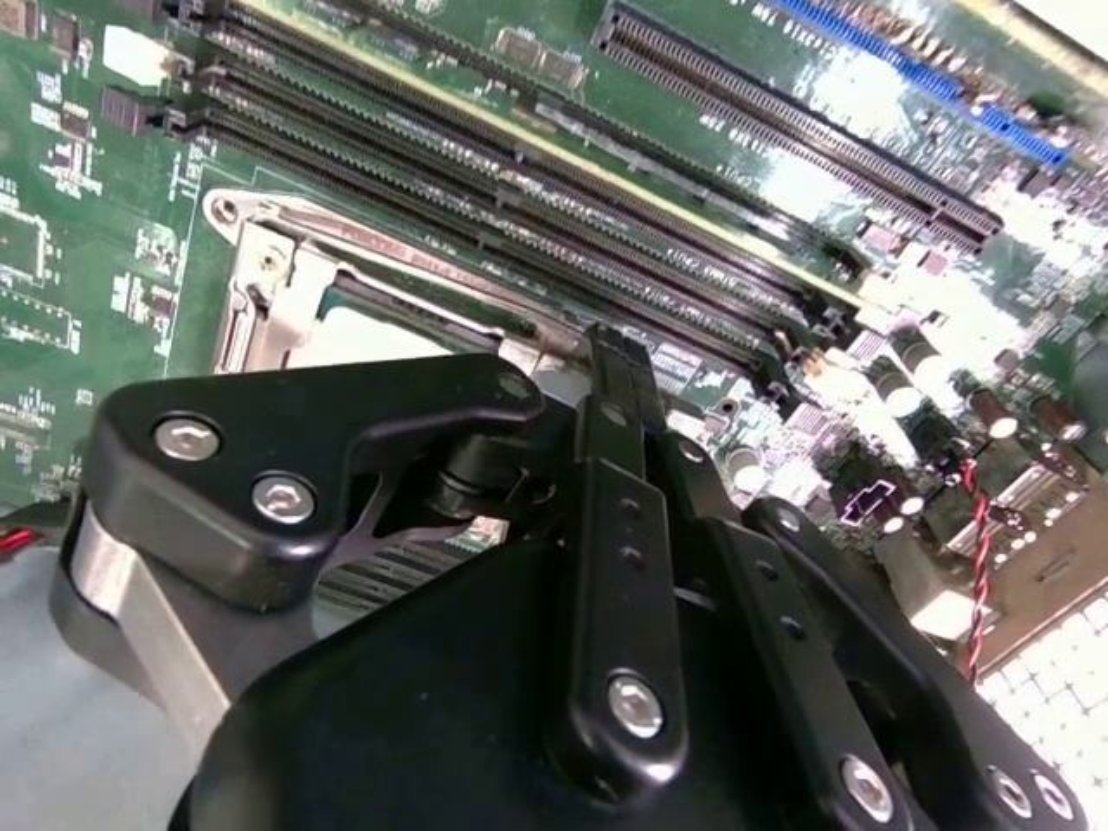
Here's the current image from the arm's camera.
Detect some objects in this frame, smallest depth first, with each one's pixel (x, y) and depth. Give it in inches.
1. black PCIe slot: [627, 35]; 4.7 in
2. black PCIe slot: [248, 45]; 5.0 in
3. black PCIe slot: [243, 89]; 5.1 in
4. black PCIe slot: [307, 161]; 5.4 in
5. black PCIe slot: [760, 219]; 5.7 in
6. green computer motherboard: [849, 243]; 5.9 in
7. red twisted wire: [982, 502]; 6.0 in
8. cylindrical capacitor: [921, 360]; 6.1 in
9. cylindrical capacitor: [998, 419]; 6.3 in
10. cylindrical capacitor: [897, 392]; 6.3 in
11. cylindrical capacitor: [1053, 416]; 6.5 in
12. cylindrical capacitor: [908, 499]; 6.8 in
13. cylindrical capacitor: [741, 466]; 6.9 in
14. cylindrical capacitor: [887, 516]; 7.0 in

